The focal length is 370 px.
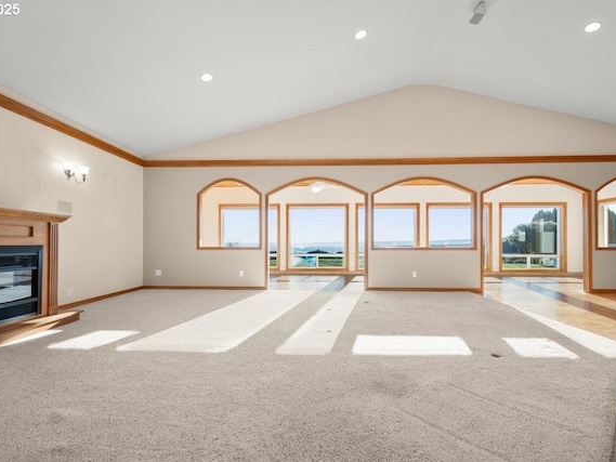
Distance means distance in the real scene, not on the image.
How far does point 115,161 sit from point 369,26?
4984 mm

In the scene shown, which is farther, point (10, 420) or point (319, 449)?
point (10, 420)

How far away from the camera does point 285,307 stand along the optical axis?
5.77m

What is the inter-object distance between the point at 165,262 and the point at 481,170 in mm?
6783

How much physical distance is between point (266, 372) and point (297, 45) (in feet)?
13.8

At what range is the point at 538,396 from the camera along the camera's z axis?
2.41 m

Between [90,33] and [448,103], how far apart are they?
20.3ft

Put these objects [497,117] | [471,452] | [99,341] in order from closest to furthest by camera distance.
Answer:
[471,452] < [99,341] < [497,117]

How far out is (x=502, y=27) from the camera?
5.04 m

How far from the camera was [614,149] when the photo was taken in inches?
279

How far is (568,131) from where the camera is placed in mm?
7142

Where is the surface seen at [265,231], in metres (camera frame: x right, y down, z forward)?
(-0.89, 0.00, 7.91)

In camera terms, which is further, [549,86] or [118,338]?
[549,86]

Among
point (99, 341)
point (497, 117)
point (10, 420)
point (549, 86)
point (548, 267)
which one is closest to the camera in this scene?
point (10, 420)

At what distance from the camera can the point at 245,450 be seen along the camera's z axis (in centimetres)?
182

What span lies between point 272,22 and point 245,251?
4.59 metres

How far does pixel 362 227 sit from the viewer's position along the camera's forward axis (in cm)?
1161

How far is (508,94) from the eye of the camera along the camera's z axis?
22.7 ft

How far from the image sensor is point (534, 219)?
439 inches

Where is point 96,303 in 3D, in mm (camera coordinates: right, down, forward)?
(-3404, 1171, 6093)

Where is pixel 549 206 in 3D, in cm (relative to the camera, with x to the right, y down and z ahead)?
(725, -75, 1102)

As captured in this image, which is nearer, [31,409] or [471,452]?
[471,452]

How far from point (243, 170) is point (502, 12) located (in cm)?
521
